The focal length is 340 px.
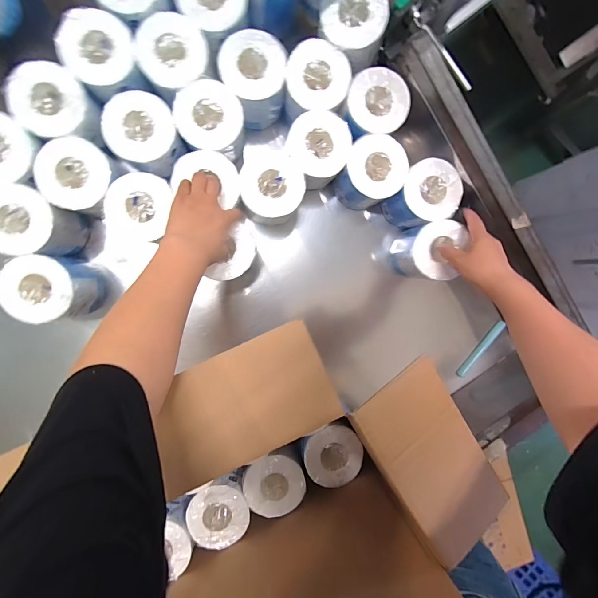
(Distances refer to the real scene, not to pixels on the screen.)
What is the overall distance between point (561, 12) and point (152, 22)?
1.894 m

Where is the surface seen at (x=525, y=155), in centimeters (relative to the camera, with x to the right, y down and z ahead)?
(110.9, -70.5, 164.5)

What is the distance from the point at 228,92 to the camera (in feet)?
1.597

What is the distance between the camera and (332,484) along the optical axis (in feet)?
1.736

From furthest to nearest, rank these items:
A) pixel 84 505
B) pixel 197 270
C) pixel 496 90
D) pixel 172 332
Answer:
pixel 496 90, pixel 197 270, pixel 172 332, pixel 84 505

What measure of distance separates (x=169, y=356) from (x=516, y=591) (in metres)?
0.490

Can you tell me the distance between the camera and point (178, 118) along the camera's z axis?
0.482m

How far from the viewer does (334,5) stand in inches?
18.90

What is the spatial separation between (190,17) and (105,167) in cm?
24.1

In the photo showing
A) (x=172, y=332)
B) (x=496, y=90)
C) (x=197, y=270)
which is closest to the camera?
(x=172, y=332)

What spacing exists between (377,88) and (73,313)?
1.886 ft

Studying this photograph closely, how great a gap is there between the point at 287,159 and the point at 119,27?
0.287 metres

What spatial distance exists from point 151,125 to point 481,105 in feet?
5.638

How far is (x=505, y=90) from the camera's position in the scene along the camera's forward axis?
61.73 inches

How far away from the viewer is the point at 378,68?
508 mm

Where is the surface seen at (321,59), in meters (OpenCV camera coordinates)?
(0.034, -0.352, 0.494)

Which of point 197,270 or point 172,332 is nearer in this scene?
point 172,332

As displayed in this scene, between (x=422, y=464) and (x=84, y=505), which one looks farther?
(x=422, y=464)

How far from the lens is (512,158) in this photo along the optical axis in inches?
66.50

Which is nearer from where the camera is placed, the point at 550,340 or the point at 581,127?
the point at 550,340

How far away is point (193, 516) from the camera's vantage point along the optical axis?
1.706 feet

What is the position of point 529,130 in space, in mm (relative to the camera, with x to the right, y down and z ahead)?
(1091, -800, 1593)

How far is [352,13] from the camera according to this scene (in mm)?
477
